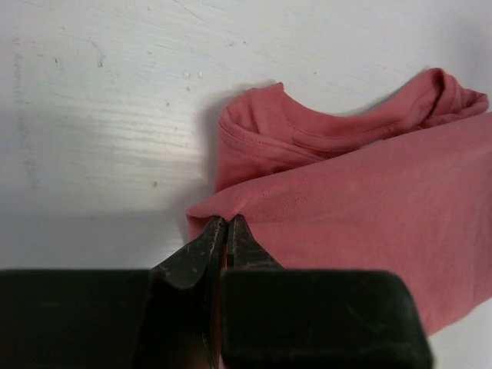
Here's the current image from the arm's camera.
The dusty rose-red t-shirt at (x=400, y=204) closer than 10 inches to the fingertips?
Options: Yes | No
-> Yes
